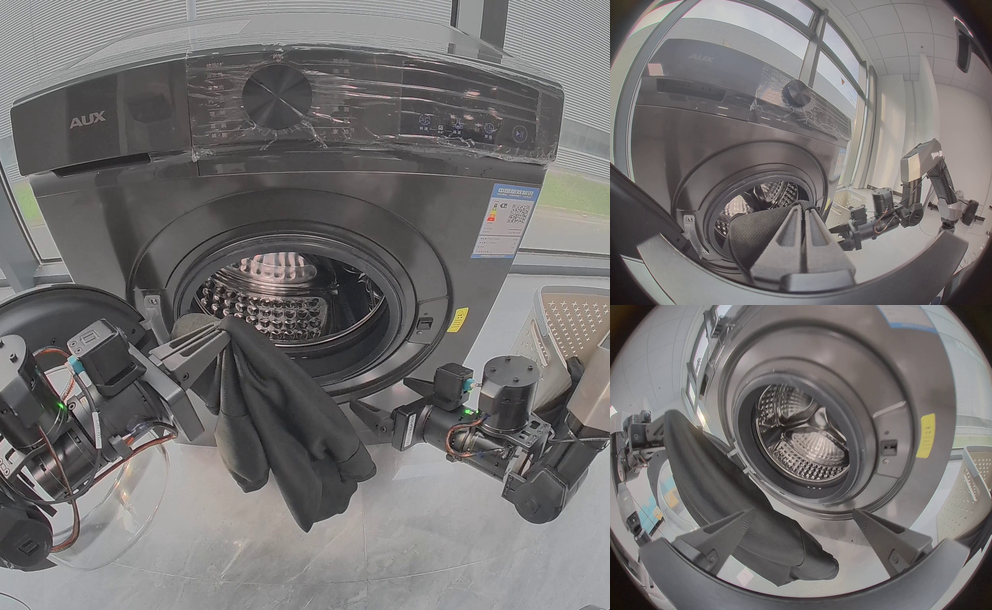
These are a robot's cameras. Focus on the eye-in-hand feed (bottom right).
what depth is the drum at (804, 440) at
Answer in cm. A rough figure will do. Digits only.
54
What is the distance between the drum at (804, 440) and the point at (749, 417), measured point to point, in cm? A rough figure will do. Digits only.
33
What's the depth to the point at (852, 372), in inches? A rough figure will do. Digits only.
3
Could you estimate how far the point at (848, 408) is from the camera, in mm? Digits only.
110
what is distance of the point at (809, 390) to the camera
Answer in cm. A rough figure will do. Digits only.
12
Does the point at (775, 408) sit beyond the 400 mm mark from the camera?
yes
